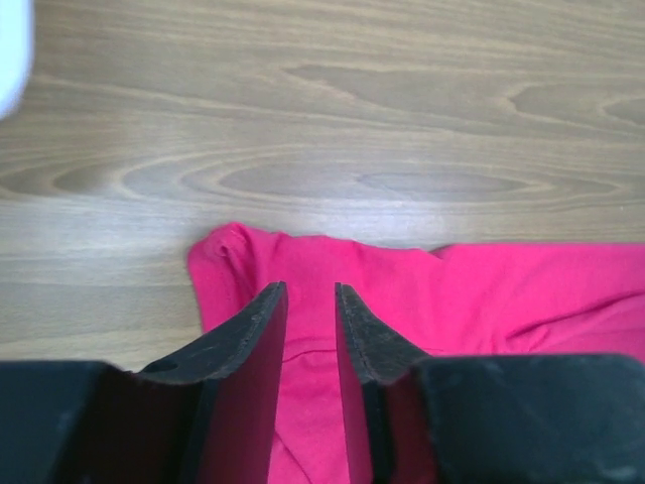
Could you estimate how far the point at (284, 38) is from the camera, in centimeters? around 26.6 centimeters
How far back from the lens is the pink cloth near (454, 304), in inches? around 11.9 inches
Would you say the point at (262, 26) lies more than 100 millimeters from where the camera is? yes
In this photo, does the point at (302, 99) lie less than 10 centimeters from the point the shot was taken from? no
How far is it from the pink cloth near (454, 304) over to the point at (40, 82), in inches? around 12.0 inches
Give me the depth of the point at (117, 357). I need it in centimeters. around 23.4 centimeters
